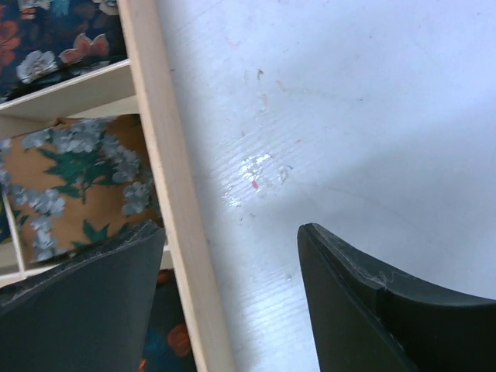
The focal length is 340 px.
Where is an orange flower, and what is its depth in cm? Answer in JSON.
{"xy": [88, 48], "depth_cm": 19.1}
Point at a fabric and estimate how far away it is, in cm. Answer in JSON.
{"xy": [49, 40], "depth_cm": 19.3}
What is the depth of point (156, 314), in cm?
19.9
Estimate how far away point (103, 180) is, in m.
0.20
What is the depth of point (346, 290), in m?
0.09
